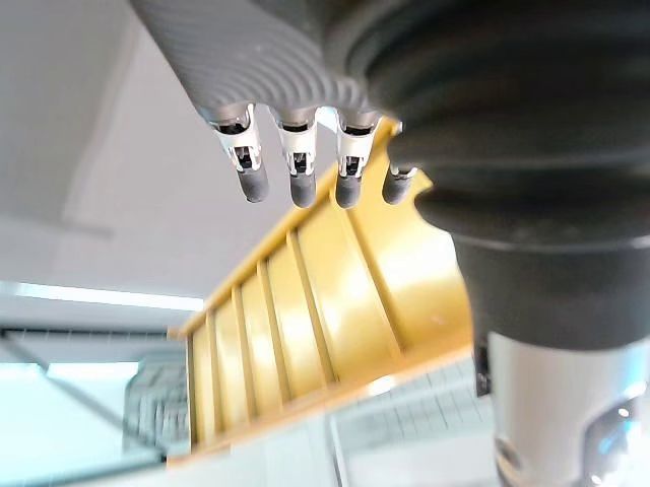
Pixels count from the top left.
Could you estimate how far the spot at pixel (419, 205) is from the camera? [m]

Maybe 0.070 m.

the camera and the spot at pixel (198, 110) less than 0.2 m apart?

yes

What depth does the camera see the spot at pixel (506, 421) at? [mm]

Roughly 69 mm from the viewpoint.

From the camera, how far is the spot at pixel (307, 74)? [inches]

Its depth is about 3.0 in.

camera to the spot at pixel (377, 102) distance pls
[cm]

7.3 cm, roughly.

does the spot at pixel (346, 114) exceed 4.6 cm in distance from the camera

yes

